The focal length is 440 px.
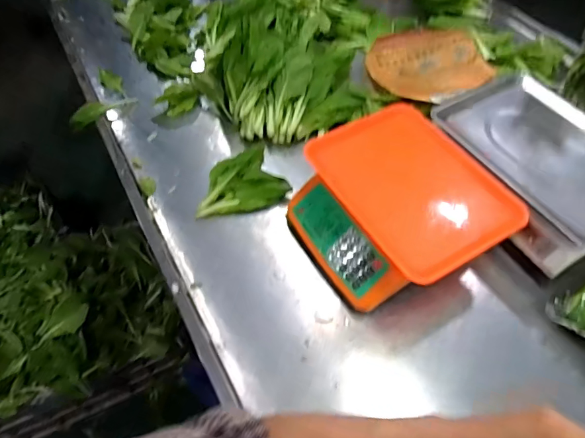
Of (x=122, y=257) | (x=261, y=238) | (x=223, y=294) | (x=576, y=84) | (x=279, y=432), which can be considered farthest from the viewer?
(x=122, y=257)

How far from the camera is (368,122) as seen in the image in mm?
768

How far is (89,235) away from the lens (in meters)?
1.354

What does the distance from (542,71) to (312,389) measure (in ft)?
2.986

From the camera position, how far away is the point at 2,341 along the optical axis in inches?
43.76

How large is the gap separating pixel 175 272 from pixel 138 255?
26.94 inches

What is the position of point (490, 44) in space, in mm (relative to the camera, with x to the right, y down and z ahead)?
(461, -412, 1044)

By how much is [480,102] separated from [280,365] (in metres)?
0.598

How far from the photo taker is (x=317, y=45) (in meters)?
1.034

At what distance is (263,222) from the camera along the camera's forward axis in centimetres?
78.7

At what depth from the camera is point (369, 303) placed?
2.227ft

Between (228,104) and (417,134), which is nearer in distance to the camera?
(417,134)

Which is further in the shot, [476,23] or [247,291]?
[476,23]

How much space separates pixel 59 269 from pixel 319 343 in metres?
0.836

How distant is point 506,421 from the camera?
36.5 centimetres

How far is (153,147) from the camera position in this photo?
0.886 meters

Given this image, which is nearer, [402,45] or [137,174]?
[137,174]

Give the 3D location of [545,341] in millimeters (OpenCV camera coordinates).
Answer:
(392, 191, 707)

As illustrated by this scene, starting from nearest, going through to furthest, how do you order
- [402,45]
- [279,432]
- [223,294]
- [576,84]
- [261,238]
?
[279,432], [223,294], [261,238], [576,84], [402,45]

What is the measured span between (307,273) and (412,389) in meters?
0.232

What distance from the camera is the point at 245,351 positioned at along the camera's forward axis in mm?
644

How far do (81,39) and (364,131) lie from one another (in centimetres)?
79.7

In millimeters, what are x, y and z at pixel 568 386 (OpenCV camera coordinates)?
(423, 258, 701)
